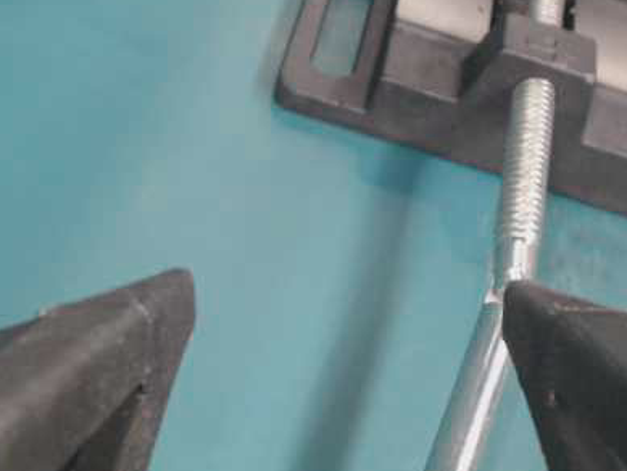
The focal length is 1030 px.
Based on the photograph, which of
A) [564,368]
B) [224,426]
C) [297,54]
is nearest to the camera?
[564,368]

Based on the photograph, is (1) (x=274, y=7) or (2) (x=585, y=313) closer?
(2) (x=585, y=313)

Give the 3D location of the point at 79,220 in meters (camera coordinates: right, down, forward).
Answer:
(-0.070, -0.005, 0.308)

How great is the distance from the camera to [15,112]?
328mm

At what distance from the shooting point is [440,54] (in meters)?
0.355

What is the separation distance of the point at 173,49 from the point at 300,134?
2.20 inches

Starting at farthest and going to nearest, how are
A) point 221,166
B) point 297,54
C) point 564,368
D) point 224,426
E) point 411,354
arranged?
point 297,54 → point 221,166 → point 411,354 → point 224,426 → point 564,368

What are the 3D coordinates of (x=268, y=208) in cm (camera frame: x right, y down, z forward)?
(-1.4, -0.9, 32.8)

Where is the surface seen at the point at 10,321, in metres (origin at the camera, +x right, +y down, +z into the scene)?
(-0.083, 0.024, 0.283)

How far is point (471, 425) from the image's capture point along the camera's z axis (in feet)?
0.819

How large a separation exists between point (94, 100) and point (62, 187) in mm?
39

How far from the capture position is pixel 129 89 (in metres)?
0.346

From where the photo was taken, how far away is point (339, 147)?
352 mm

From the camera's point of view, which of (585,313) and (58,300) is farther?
(58,300)

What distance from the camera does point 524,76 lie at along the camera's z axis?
0.330 metres

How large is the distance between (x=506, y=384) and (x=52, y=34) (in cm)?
19.1

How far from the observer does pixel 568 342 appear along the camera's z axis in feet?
0.399

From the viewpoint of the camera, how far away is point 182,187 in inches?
12.80

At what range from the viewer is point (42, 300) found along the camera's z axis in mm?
289

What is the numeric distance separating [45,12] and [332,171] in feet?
0.378

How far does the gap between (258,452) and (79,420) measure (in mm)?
175

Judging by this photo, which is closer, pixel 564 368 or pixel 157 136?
pixel 564 368

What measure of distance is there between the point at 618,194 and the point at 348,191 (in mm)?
98
